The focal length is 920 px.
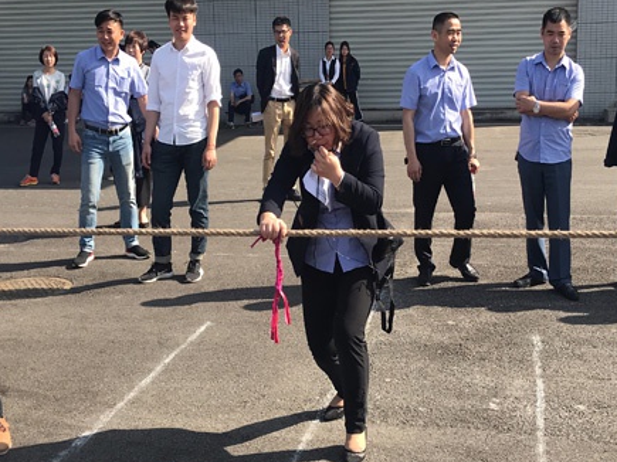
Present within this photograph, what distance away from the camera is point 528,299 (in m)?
6.94

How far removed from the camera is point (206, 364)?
5.80m

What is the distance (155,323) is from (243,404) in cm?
166

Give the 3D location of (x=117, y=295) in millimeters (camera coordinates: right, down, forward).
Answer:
(-1529, 516, 7380)

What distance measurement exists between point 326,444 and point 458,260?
3232mm

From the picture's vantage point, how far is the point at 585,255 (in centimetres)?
823

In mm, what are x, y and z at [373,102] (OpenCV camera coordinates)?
(1309, -2569, 18403)

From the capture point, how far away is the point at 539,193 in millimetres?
7148

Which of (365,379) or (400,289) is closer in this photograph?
(365,379)

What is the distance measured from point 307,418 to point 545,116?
10.6ft

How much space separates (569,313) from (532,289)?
0.67 meters

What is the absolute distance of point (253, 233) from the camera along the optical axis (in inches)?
176

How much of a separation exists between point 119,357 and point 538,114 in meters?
3.52

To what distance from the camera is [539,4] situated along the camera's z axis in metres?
17.2

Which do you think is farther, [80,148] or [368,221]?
[80,148]

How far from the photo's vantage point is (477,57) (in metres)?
17.7

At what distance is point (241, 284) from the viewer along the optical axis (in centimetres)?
760

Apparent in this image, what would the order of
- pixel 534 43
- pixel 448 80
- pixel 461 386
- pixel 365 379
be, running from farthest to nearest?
pixel 534 43, pixel 448 80, pixel 461 386, pixel 365 379

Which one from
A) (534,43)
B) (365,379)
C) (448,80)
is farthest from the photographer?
(534,43)

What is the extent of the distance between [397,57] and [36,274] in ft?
37.5

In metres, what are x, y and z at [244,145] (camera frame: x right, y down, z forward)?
(-1.10, -1.48, 15.95)

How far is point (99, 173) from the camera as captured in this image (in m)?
8.12

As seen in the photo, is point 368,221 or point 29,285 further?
point 29,285
